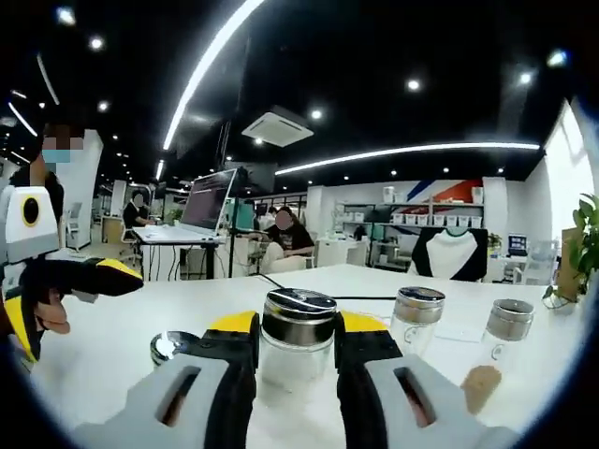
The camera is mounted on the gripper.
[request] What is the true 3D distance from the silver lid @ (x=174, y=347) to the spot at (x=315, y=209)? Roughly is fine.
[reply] about 19ft
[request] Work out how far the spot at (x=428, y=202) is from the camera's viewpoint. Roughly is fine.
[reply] about 13ft
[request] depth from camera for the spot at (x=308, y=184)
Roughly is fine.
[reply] about 19ft
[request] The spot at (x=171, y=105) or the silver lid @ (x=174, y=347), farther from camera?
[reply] the spot at (x=171, y=105)
